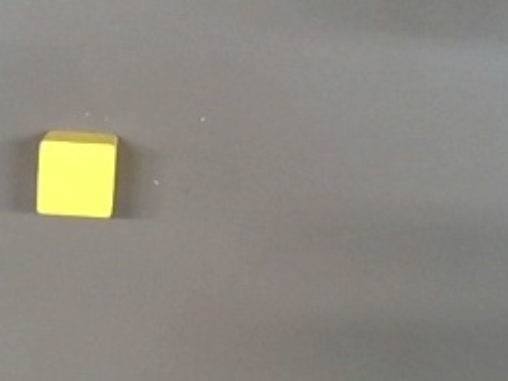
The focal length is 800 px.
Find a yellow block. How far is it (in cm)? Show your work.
Pixel: (76, 175)
Endpoints: (74, 215), (78, 134)
Apparent span = sqrt((78 - 74)^2 + (215 - 134)^2) = 81 px
Actual span: about 5.4 cm
Depth = focal length * actual span / apparent span = 800 * 5.4 / 81 = 53.3 cm
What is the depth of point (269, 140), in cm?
56.3
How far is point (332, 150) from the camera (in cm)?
56.5
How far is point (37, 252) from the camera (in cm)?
58.0
